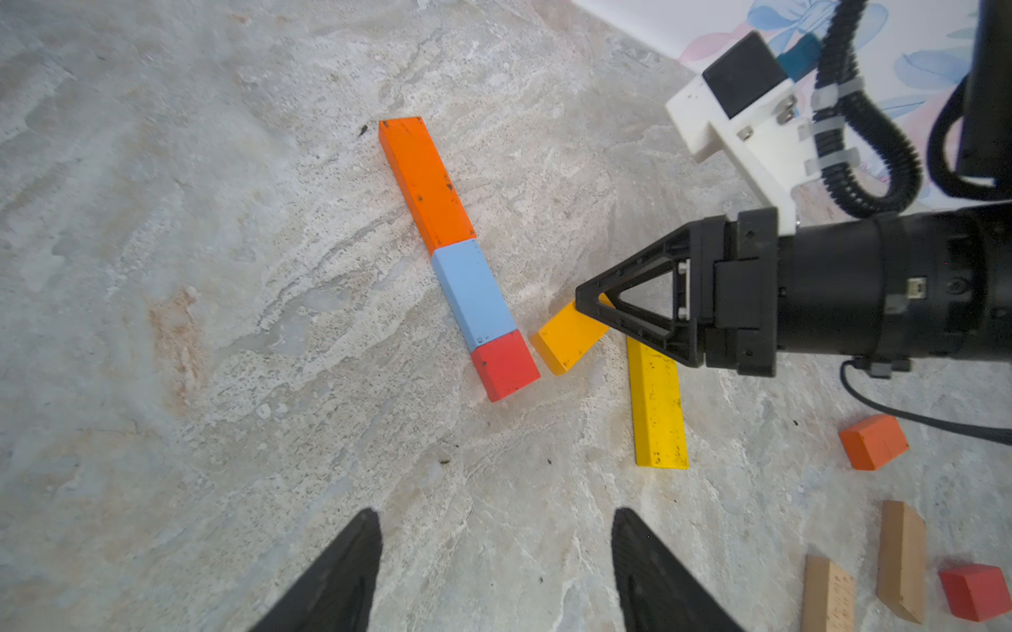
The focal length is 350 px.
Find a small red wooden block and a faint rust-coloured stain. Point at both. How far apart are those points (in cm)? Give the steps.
Small red wooden block: at (504, 363), depth ≈ 20.1 cm
Faint rust-coloured stain: at (181, 354), depth ≈ 16.4 cm
Gap in the image plane ≈ 15.1 cm
Depth gap = 20.1 − 16.4 = 3.7 cm
Total distance = √(gap in the image plane² + depth gap²) = √(15.1² + 3.7²) = 15.5 cm
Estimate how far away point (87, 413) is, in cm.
14.7
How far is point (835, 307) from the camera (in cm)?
14.5
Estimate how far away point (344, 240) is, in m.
0.21
